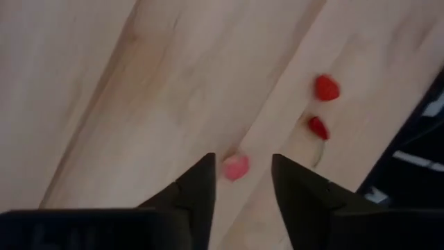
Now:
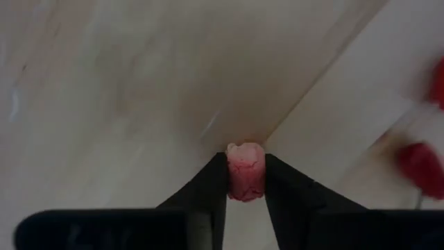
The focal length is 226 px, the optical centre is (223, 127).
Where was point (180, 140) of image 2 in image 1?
[209, 134]
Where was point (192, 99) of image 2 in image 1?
[214, 113]
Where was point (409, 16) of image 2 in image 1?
[299, 64]
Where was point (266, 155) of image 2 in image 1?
on the gripper
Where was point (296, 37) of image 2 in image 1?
[256, 78]
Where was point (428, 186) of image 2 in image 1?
[324, 135]
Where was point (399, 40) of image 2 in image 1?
[298, 73]
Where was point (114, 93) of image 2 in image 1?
[177, 116]
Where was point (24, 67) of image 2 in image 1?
[133, 110]
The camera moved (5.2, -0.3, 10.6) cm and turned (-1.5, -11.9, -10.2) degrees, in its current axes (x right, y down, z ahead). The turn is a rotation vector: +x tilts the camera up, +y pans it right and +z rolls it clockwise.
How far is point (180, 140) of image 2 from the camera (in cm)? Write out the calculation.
Same point in image 1: (209, 134)
Lens distortion: small
With the camera's turn undone = (209, 134) rotated by (1.5, 11.9, 10.2) degrees = (255, 130)
Disparity in x = 255 - 180 = 75 px
Pixels from centre = 255 - 223 = 32 px
Depth = (focal length × move right - pixels from centre × move ahead) / disparity = (226 × 5.2 - 32 × 10.6) / 75 = (1175.2 - 339.2) / 75 = 836 / 75 = 11.1 cm
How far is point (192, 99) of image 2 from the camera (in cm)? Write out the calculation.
Same point in image 1: (214, 113)
Lens distortion: small
With the camera's turn undone = (214, 113) rotated by (1.5, 11.9, 10.2) degrees = (264, 110)
Disparity in x = 264 - 192 = 72 px
Pixels from centre = 264 - 223 = 41 px
Depth = (focal length × move right - pixels from centre × move ahead) / disparity = (226 × 5.2 - 41 × 10.6) / 72 = (1175.2 - 434.6) / 72 = 740.6 / 72 = 10.3 cm
